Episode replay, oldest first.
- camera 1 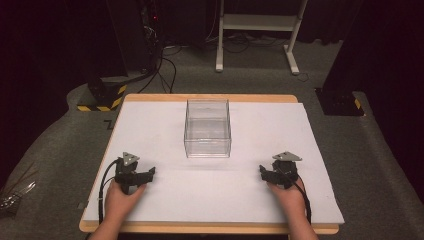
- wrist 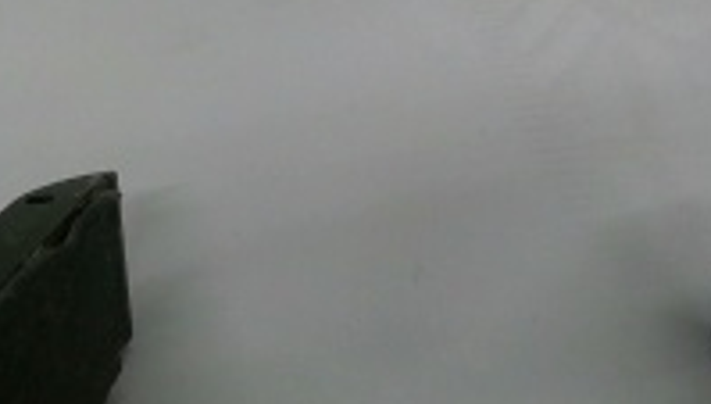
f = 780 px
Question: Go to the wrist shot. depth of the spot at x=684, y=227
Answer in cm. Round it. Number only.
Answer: 12

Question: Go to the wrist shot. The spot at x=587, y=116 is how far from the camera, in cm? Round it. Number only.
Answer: 12

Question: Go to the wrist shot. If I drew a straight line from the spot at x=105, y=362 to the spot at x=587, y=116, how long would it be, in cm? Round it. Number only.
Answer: 8

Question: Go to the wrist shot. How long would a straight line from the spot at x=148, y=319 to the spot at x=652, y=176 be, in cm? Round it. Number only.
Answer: 8

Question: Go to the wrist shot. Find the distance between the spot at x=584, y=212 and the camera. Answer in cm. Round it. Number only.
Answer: 12

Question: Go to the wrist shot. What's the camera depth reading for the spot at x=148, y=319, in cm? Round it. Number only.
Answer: 11

